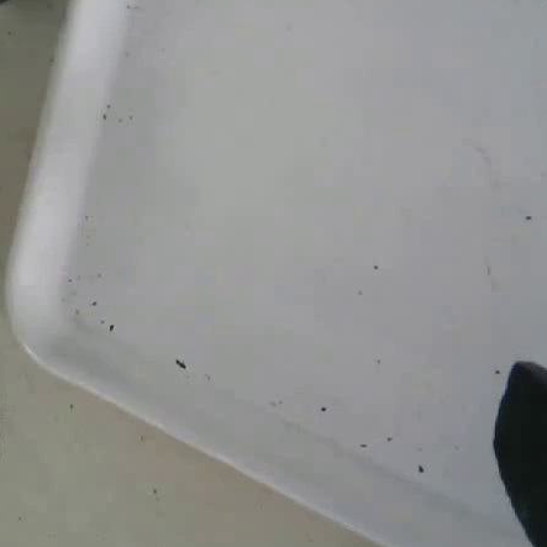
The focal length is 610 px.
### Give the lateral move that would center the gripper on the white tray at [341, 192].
Approximately 2.9cm right.

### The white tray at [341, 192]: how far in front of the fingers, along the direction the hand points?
Around 8.2cm to go.

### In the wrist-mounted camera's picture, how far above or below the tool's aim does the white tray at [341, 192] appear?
About 1.9cm up.

